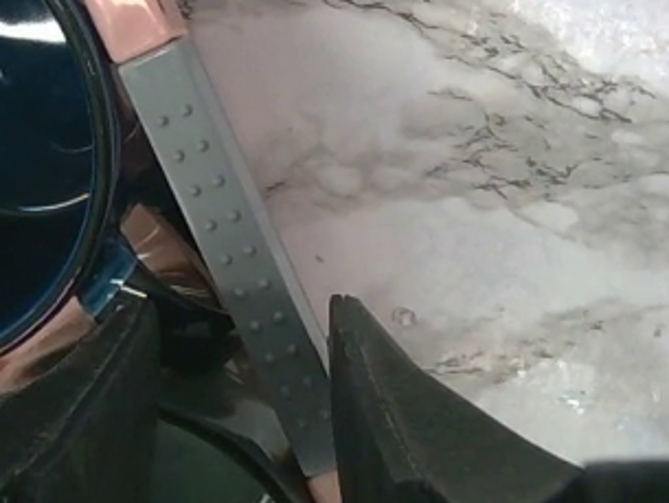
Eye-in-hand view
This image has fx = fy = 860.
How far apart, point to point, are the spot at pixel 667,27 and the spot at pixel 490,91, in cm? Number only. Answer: 4.4
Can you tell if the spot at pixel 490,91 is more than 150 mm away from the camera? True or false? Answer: True.
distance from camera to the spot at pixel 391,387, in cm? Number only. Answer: 10.1
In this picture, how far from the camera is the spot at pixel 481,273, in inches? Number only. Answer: 9.0
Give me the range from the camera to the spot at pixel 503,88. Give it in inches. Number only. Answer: 8.5
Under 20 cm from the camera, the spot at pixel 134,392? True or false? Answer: True.
